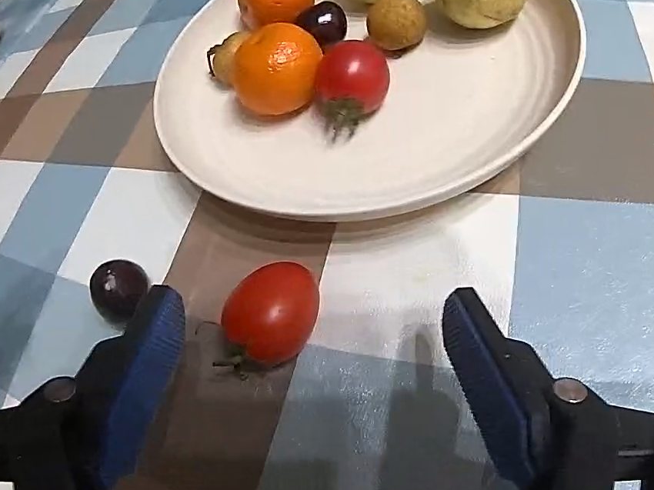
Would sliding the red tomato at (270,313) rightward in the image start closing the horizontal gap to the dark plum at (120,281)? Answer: no
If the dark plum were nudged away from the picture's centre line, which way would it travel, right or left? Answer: left
